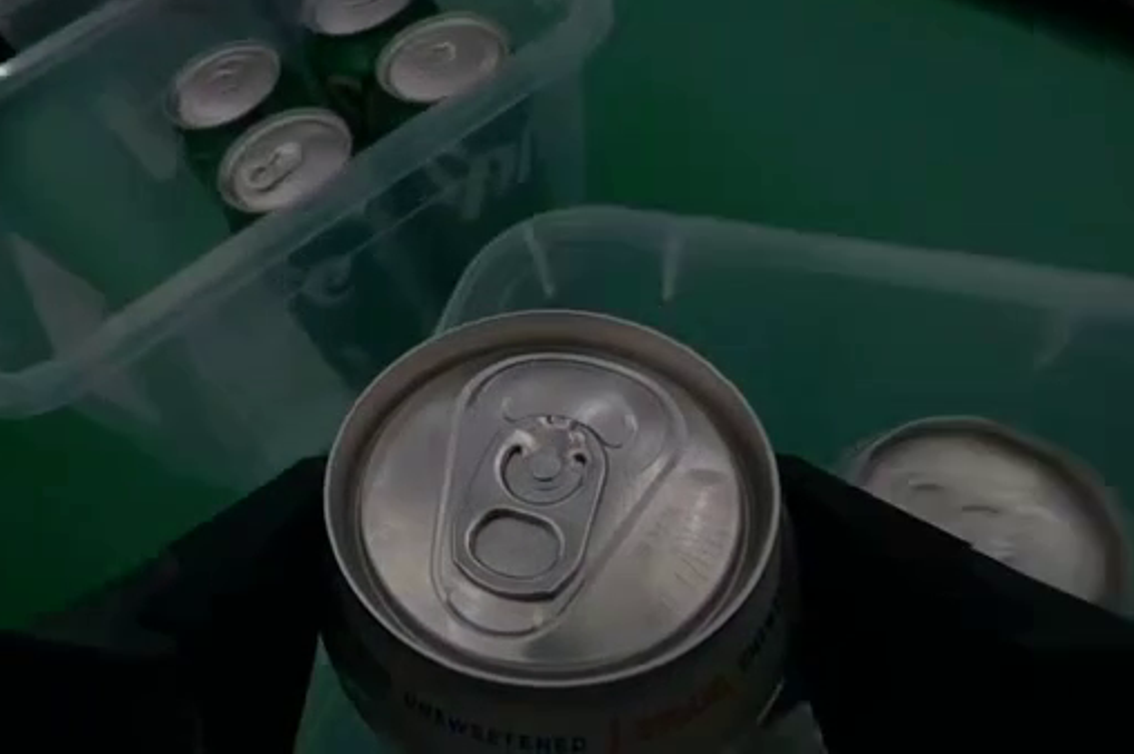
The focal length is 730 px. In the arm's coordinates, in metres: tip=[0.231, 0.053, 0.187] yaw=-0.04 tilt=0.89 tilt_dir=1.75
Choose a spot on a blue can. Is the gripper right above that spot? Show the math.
Blue can: at (545, 500)
Spot straight below the gripper: (537, 479)
Offset right in the picture ≈ 0.003 m
Offset up in the picture ≈ -0.009 m
Picture right, in the arm's axes = (cos(yaw), sin(yaw)) = (cos(-0.04), sin(-0.04)) = (0.999, -0.040)
Picture up, in the arm's axes = (-sin(yaw), cos(yaw)) = (0.040, 0.999)
Move = offset right · picture right + offset up · picture up = 0.003 · (0.999, -0.040) + (-0.009) · (0.040, 0.999) = (0.003, -0.009) m
Target = tip + move = (0.231, 0.053) + (0.003, -0.009) = (0.234, 0.044) m
Distance to move = √(0.003² + (-0.009)²) = 0.009 m
Lined up (within 0.02 m)? 0.009 < 0.02, so yes
